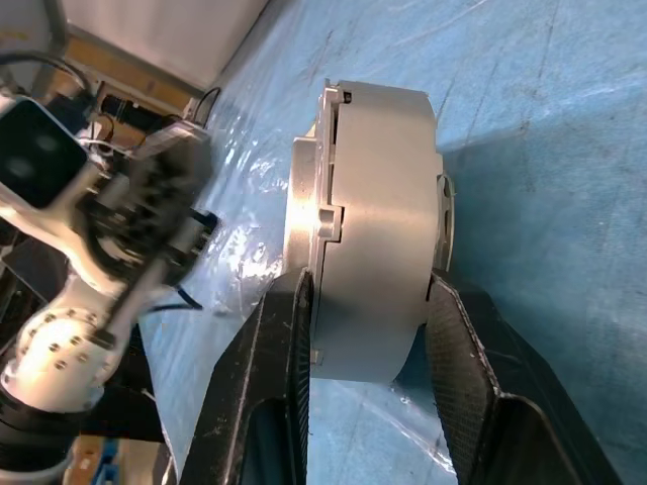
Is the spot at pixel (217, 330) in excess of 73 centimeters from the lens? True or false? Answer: false
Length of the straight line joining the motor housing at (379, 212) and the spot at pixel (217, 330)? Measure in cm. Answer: 27.4 centimeters
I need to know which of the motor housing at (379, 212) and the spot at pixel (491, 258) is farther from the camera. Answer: the spot at pixel (491, 258)
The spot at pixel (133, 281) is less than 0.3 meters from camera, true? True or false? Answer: true
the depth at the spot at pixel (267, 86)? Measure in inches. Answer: 21.3 inches
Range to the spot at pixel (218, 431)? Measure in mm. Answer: 57 millimeters
